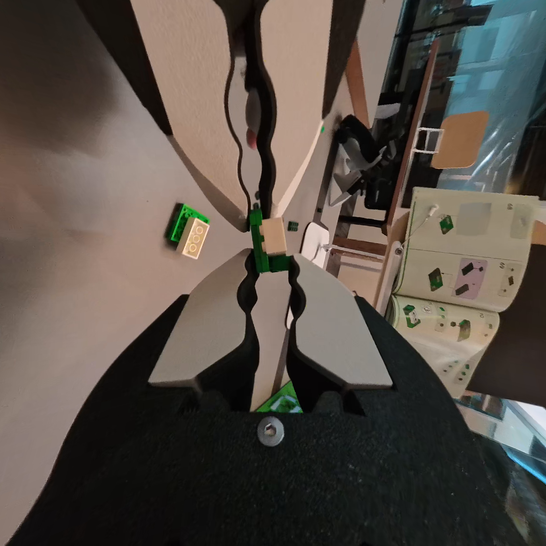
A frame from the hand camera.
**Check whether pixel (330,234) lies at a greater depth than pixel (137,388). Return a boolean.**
true

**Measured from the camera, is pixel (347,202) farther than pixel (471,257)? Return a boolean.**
true

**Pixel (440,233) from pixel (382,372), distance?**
41.2 cm or so.

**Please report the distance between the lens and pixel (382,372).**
The depth is 6.5 cm.

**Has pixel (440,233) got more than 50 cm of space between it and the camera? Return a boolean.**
false

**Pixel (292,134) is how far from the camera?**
The depth is 9.7 cm.

